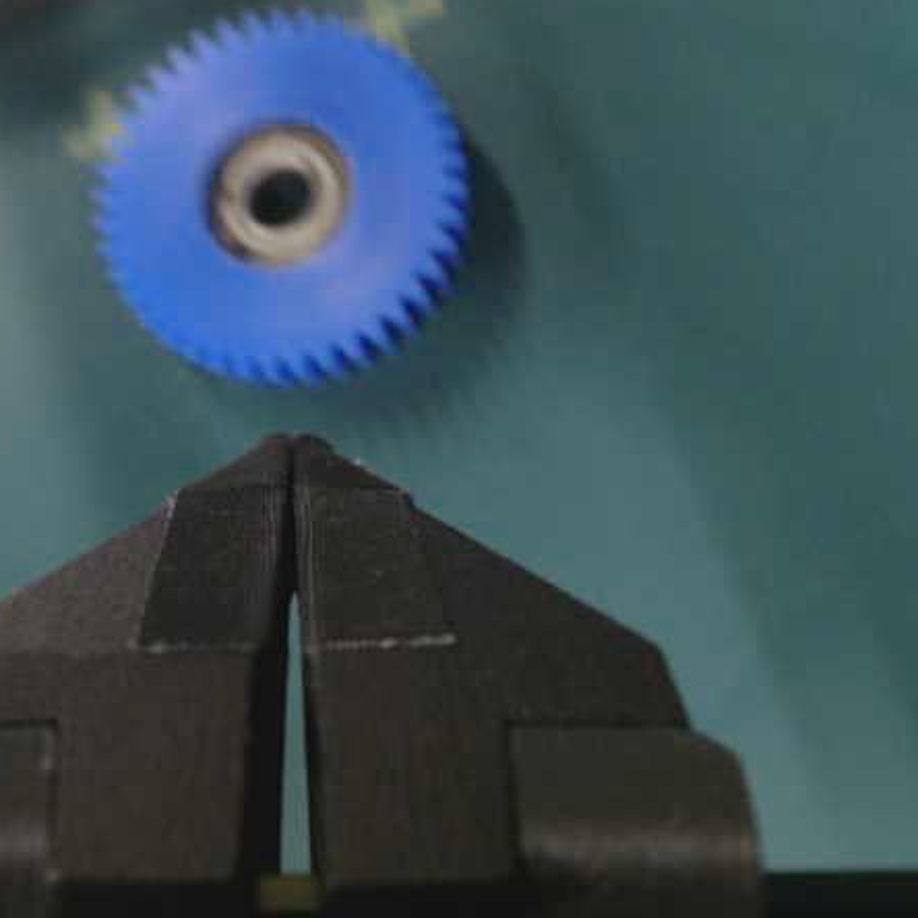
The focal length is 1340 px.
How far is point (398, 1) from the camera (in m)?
0.31
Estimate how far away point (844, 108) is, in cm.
29.0
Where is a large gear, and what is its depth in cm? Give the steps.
Pixel: (284, 182)
Opposite edges: (98, 199), (466, 199)
Apparent span = 466 - 98 = 368 px
Actual span ~ 8.3 cm
Distance = focal length * actual span / apparent span = 1340 * 8.3 / 368 = 30.2 cm
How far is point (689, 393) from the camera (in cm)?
29.0
